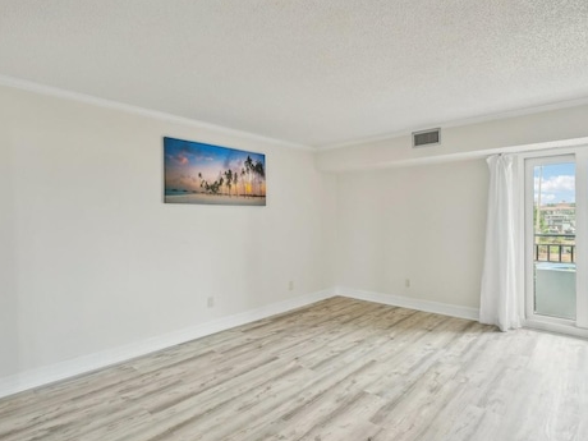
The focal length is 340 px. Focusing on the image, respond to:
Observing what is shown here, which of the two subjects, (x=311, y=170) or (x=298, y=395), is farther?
(x=311, y=170)

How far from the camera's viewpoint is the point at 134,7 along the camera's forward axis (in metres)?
1.80

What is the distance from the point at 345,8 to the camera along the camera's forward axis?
1780mm

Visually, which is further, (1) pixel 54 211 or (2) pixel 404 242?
(2) pixel 404 242

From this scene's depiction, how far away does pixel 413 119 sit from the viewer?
12.7 feet

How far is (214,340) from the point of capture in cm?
387

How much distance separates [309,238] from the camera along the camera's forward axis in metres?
5.46

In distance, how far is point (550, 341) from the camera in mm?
3653

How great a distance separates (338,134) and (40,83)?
321 centimetres

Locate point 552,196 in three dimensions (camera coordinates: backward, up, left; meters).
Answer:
(-4.01, 0.29, -3.12)

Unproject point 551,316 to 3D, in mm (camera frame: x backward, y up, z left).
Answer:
(-4048, -1161, -3124)

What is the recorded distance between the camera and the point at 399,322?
14.4 ft

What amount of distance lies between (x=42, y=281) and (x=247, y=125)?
257 centimetres

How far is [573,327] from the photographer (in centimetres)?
384

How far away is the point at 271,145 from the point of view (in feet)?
16.0

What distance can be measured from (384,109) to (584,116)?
1.90 meters

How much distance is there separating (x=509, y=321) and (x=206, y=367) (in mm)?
3500

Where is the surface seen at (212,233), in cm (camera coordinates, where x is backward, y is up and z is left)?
(-416, -15, 98)

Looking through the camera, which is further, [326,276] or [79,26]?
[326,276]

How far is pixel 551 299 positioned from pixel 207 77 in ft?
14.9

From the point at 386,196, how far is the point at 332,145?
3.85 feet

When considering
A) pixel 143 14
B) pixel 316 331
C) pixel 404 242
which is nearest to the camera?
pixel 143 14

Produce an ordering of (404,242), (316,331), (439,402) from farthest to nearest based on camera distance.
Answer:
1. (404,242)
2. (316,331)
3. (439,402)
